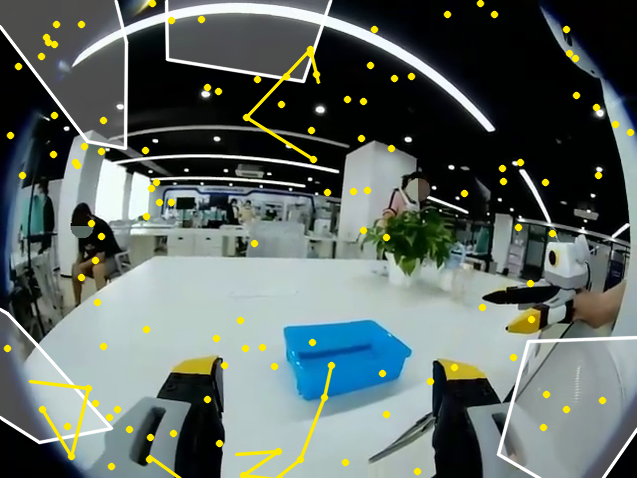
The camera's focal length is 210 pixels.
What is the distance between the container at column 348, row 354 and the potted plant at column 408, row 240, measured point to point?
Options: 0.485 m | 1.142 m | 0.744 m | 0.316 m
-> 0.485 m
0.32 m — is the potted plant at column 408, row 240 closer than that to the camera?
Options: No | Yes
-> No
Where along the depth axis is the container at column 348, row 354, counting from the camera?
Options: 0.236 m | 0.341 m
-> 0.341 m
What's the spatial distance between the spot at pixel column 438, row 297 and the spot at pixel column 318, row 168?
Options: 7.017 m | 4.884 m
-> 4.884 m
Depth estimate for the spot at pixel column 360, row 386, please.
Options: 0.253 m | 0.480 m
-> 0.253 m
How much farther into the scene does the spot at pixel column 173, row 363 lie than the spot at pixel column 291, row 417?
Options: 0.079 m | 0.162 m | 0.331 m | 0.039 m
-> 0.039 m
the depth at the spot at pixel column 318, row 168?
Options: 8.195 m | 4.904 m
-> 4.904 m
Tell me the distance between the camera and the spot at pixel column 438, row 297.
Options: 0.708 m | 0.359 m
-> 0.708 m
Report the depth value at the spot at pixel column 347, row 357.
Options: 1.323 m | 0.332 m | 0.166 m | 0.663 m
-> 0.332 m
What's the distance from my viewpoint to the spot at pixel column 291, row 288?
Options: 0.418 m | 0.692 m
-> 0.692 m
